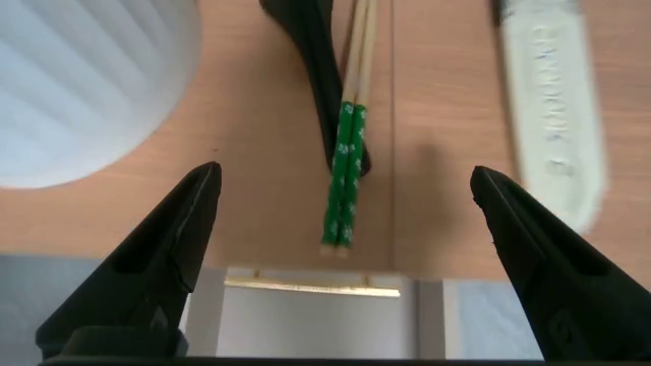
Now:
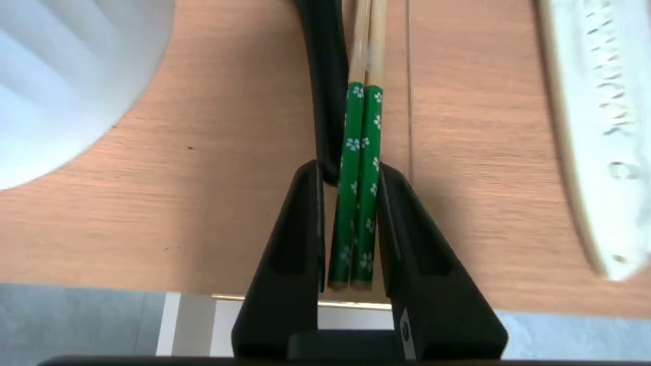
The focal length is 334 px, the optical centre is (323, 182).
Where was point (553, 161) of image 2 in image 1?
[508, 162]
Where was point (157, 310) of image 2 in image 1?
hidden
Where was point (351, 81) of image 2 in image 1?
[344, 100]
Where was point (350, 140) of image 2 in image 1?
[341, 146]
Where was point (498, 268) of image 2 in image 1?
[462, 247]
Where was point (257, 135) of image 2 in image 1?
[269, 140]
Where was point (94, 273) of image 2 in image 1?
hidden
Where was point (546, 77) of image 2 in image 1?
[504, 94]
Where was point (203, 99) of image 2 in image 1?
[225, 110]
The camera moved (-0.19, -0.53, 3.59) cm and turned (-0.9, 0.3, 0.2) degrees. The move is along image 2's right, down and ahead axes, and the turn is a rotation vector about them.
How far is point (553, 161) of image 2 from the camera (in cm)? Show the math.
Same point in image 1: (508, 162)
Lens distortion: small
Without the rotation = (508, 162) rotated by (0.9, -0.3, -0.2) degrees = (506, 156)
Disparity in x = 506 - 553 = -47 px
Pixels from centre = 506 - 323 = 183 px
Depth = (focal length × move right - pixels from centre × move ahead) / disparity = (334 × (-0.19) - 183 × 3.59) / (-47) = (-63.46 - 656.97) / (-47) = -720.43 / (-47) = 15.3 cm
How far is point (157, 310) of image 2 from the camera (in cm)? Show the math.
Same point in image 1: hidden, so can't triangulate
Estimated depth ≈ 81.8 cm
